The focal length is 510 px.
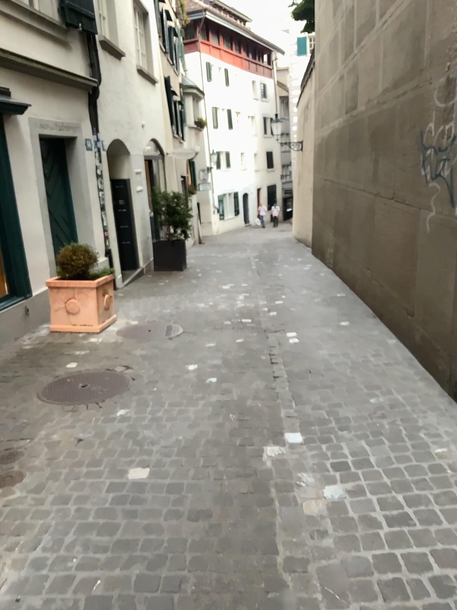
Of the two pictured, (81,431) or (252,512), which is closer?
(252,512)

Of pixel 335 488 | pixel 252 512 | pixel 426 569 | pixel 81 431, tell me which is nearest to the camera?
pixel 426 569

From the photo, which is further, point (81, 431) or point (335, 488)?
point (81, 431)

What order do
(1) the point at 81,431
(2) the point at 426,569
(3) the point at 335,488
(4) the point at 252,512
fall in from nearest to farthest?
(2) the point at 426,569
(4) the point at 252,512
(3) the point at 335,488
(1) the point at 81,431

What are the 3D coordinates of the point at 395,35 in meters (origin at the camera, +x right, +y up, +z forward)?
(1.47, 2.38, 4.55)

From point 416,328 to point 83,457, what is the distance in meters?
2.61

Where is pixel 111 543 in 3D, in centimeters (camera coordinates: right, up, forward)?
(-50, -101, 216)

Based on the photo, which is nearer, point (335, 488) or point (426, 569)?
point (426, 569)

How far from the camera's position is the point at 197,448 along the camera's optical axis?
2.93m

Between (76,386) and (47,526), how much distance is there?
1.72 meters

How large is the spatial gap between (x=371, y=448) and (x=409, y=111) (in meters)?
2.83

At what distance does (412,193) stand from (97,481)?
10.6 ft

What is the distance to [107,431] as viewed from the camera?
3.16 metres

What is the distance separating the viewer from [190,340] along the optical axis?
4.97 m

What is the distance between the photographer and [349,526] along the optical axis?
7.29 feet

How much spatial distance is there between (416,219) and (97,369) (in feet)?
9.37

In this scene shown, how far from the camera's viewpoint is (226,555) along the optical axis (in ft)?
6.81

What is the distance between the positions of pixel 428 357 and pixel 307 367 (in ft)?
3.04

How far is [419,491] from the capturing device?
95.4 inches

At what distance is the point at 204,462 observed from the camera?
2.77m

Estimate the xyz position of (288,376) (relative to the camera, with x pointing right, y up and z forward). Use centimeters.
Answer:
(45, -57, 397)

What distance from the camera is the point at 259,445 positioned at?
2936 millimetres

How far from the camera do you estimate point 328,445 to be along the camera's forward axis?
289cm
